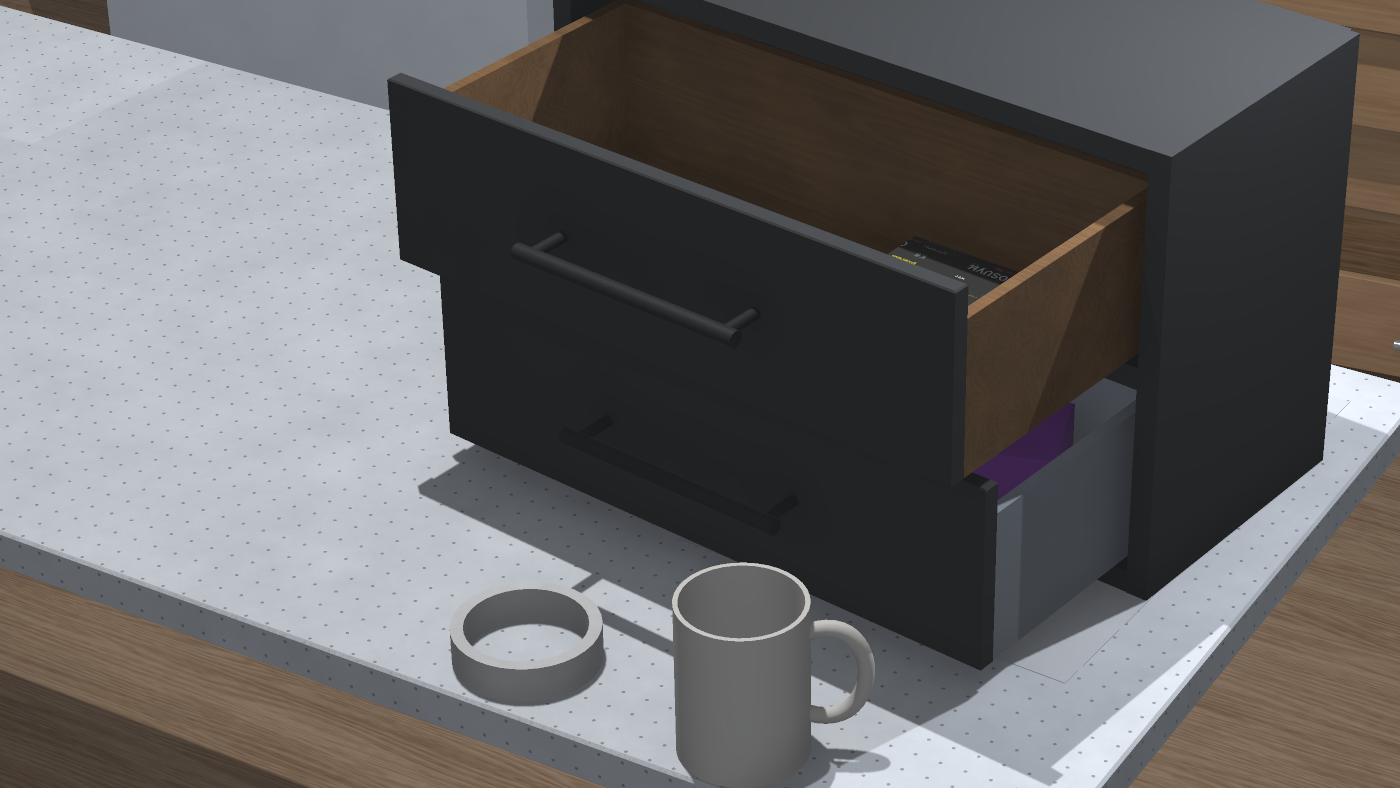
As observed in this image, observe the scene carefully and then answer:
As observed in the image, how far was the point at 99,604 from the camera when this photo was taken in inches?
145.40

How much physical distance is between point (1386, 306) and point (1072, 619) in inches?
75.49

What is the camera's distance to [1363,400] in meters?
2.36

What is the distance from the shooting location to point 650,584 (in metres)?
2.19

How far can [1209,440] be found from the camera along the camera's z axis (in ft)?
7.07

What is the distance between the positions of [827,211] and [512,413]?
0.24m

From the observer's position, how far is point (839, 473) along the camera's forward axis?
2.08m

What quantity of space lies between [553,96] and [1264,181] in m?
0.47

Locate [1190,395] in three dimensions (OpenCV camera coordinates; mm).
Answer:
(296, 1, 2116)

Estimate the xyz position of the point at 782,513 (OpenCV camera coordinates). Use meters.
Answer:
(0.049, 0.072, 2.105)

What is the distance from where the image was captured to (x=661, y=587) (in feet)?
7.16

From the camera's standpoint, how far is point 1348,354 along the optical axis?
4017 mm

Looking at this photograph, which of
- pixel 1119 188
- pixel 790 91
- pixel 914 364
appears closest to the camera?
pixel 914 364

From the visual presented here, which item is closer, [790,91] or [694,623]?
[694,623]

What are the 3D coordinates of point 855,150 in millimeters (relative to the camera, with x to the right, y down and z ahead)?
(98, -153, 2210)

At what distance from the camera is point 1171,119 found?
2.04 metres

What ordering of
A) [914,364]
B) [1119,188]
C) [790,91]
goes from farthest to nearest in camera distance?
1. [790,91]
2. [1119,188]
3. [914,364]

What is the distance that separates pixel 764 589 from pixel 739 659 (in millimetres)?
74

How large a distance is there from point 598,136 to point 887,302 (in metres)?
0.42

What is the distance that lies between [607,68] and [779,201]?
14.6 centimetres

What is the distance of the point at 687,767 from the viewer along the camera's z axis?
2.02 m

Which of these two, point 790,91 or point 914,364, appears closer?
point 914,364
